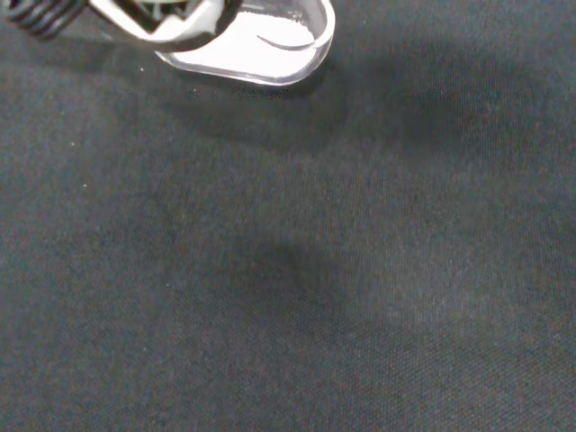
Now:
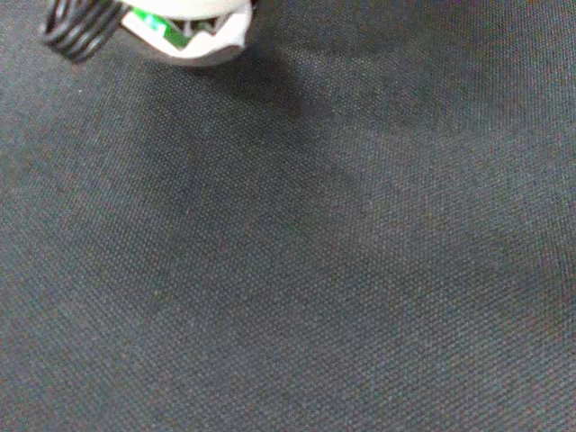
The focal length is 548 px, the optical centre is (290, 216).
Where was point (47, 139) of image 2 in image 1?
[58, 228]
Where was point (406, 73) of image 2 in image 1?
[336, 164]
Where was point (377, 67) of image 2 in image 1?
[314, 159]
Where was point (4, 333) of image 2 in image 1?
[33, 384]
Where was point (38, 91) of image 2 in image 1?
[50, 187]
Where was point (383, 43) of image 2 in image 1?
[320, 138]
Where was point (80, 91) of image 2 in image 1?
[83, 186]
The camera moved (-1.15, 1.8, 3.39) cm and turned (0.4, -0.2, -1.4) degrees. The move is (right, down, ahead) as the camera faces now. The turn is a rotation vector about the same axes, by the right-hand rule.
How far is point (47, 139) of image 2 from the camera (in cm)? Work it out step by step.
In image 1: (58, 228)
Lens distortion: small
Without the rotation = (58, 228) rotated by (-0.4, 0.2, 1.4) degrees = (60, 226)
Disparity in y = 226 − 139 = 87 px
Pixels from centre = 226 − 216 = 10 px
Depth = (focal length × move down − pixels from centre × move ahead) / disparity = (548 × 1.8 − 10 × 3.39) / 87 = (986.4 − 33.9) / 87 = 952.5 / 87 = 10.9 cm
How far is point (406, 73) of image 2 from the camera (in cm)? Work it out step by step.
In image 1: (336, 164)
Lens distortion: small
Without the rotation = (336, 164) rotated by (-0.4, 0.2, 1.4) degrees = (339, 169)
Disparity in y = 169 − 73 = 96 px
Pixels from centre = 169 − 216 = -47 px
Depth = (focal length × move down − pixels from centre × move ahead) / disparity = (548 × 1.8 − (-47) × 3.39) / 96 = (986.4 − (-159.33)) / 96 = 1145.73 / 96 = 11.9 cm
